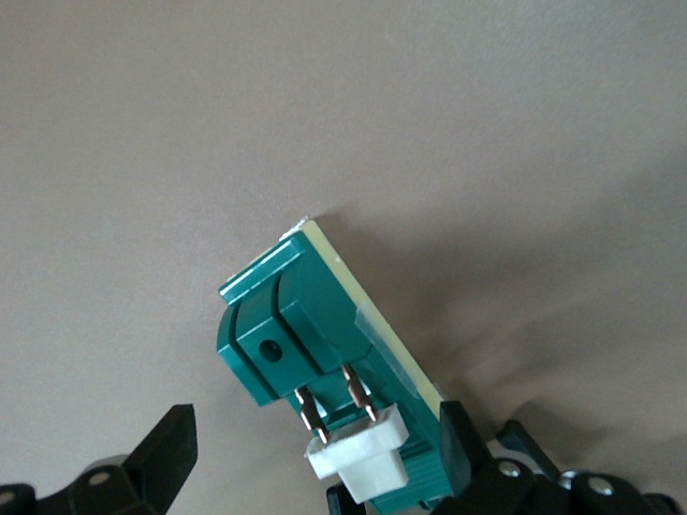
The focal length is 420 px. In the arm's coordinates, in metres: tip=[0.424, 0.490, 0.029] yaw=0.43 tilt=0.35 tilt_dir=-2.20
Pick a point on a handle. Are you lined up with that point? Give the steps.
Handle: pixel (365, 457)
Going straight down, the gripper lands at: (318, 410)
Offset right in the picture ≈ 0.023 m
Offset up in the picture ≈ -0.008 m
Picture right, in the arm's axes = (cos(yaw), sin(yaw)) = (cos(0.43), sin(0.43)) = (0.909, 0.417)
Picture up, in the arm's axes = (-sin(yaw), cos(yaw)) = (-0.417, 0.909)
Move = offset right × picture right + offset up × picture up = 0.023 × (0.909, 0.417) + (-0.008) × (-0.417, 0.909) = (0.024, 0.002) m
Target = tip + move = (0.424, 0.490) + (0.024, 0.002) = (0.448, 0.492) m
Distance to move = √(0.024² + 0.002²) = 0.024 m
Lined up (within 0.02 m)? 0.024 ≥ 0.02, so no
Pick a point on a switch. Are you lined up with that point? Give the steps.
Switch: pixel (291, 322)
Going straight down, the gripper lands at: (318, 410)
Offset right in the picture ≈ -0.002 m
Offset up in the picture ≈ 0.045 m
Picture right, in the arm's axes = (cos(yaw), sin(yaw)) = (cos(0.43), sin(0.43)) = (0.909, 0.417)
Picture up, in the arm's axes = (-sin(yaw), cos(yaw)) = (-0.417, 0.909)
Move = offset right × picture right + offset up × picture up = -0.002 × (0.909, 0.417) + 0.045 × (-0.417, 0.909) = (-0.021, 0.040) m
Target = tip + move = (0.424, 0.490) + (-0.021, 0.040) = (0.403, 0.530) m
Distance to move = √((-0.021)² + 0.040²) = 0.045 m
Lined up (within 0.02 m)? 0.045 ≥ 0.02, so no
